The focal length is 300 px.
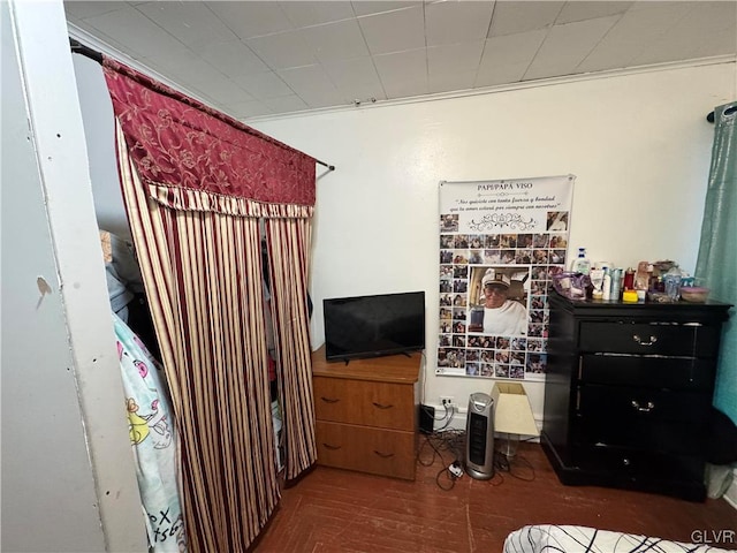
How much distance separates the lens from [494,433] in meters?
1.94

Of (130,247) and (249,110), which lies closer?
(130,247)

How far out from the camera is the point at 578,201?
1.90 m

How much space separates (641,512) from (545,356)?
34.5 inches

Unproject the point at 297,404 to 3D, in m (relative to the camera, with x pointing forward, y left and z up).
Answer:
(1.75, 0.42, -0.75)

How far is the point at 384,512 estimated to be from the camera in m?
1.62

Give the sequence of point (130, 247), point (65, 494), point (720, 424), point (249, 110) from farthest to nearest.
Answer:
point (249, 110) > point (720, 424) > point (130, 247) > point (65, 494)

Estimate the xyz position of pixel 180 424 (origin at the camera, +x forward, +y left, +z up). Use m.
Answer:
(1.00, 0.64, -0.50)

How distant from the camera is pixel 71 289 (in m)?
0.59

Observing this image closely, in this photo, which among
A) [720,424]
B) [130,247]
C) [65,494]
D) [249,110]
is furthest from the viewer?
[249,110]

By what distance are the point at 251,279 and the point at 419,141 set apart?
1.47 meters

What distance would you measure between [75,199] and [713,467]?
9.67ft

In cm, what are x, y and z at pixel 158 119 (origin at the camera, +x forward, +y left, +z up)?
(89, 63, 47)

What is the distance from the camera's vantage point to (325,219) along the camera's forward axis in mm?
2273

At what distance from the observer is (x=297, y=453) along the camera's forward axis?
1772 mm

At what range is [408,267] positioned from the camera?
7.18 ft

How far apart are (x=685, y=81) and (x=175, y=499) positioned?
3158 millimetres

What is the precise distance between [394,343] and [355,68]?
1693 millimetres

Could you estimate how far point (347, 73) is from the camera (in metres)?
1.70

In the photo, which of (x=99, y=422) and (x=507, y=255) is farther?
(x=507, y=255)

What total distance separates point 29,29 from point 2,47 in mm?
56

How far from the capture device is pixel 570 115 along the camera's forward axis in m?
1.84

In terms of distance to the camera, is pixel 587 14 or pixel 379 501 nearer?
pixel 587 14
